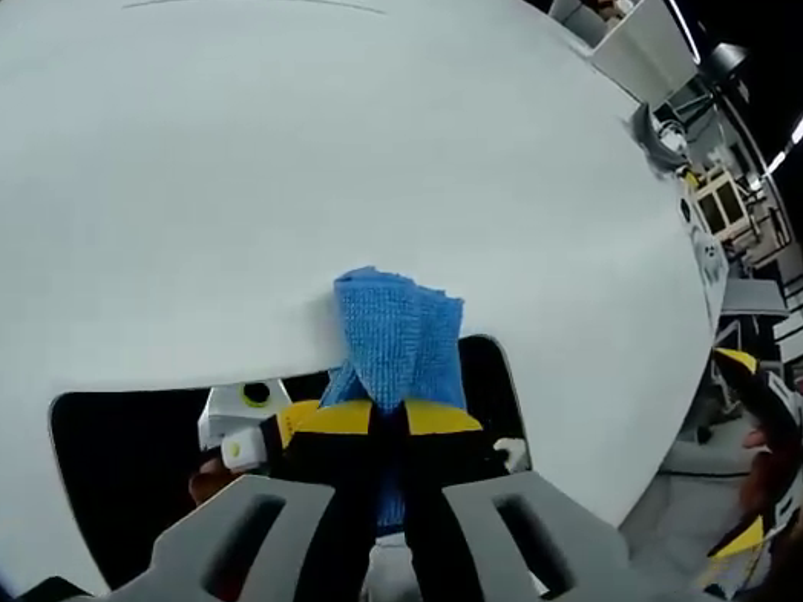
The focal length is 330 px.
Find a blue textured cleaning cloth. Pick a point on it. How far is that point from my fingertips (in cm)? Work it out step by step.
Where the fingertips would meet: pixel (374, 392), depth ≈ 12.4 cm
Blue textured cleaning cloth: pixel (400, 322), depth ≈ 12.8 cm
Forward = object depth − fingertip depth = 12.8 − 12.4 = 0.4 cm
Right of the fingertips ≈ 1.1 cm
Down from the fingertips ≈ -2.8 cm
Distance = √(forward² + right² + down²) = √(0.4² + 1.1² + (-2.8)²) = 3.0 cm
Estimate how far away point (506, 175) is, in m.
0.242
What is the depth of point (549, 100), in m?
0.363
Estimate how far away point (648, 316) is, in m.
0.267
